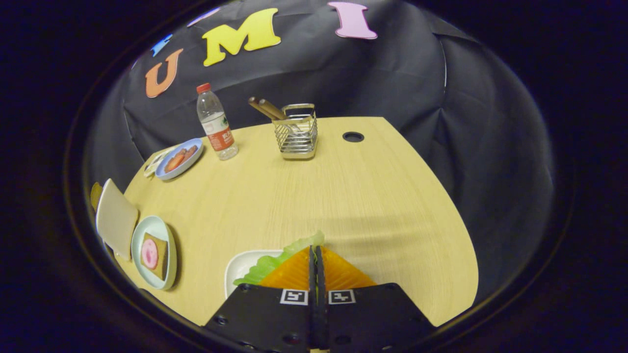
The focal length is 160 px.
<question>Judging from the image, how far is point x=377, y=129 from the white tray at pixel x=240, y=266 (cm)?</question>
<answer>~50 cm</answer>
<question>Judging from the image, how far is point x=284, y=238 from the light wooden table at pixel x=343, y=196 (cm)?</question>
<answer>~12 cm</answer>
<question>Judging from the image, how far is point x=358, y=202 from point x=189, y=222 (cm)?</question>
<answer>~32 cm</answer>
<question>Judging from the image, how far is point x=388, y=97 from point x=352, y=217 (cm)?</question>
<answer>~62 cm</answer>
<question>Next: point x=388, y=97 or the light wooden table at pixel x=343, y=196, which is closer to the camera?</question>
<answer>The light wooden table at pixel x=343, y=196</answer>
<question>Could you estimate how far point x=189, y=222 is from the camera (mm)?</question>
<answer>~215 mm</answer>
